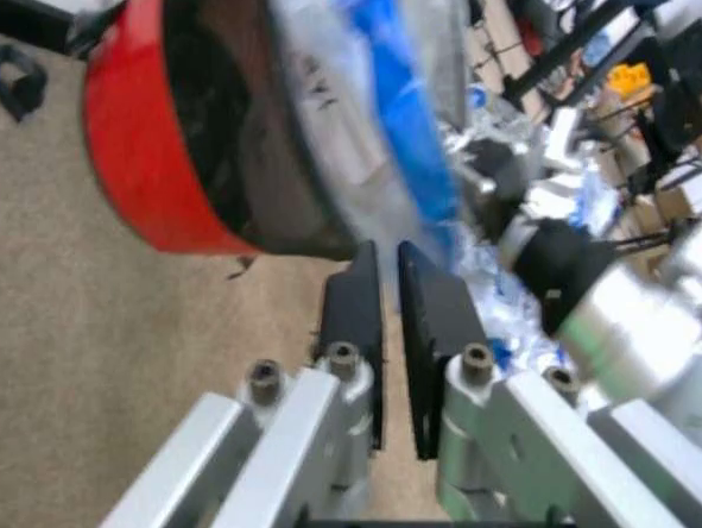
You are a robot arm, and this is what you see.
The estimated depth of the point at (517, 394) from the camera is 71 mm.
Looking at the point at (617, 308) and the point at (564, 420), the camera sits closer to the point at (564, 420).
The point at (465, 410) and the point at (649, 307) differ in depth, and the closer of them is the point at (465, 410).
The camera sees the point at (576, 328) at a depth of 260 mm.
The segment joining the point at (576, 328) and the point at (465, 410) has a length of 222 mm.
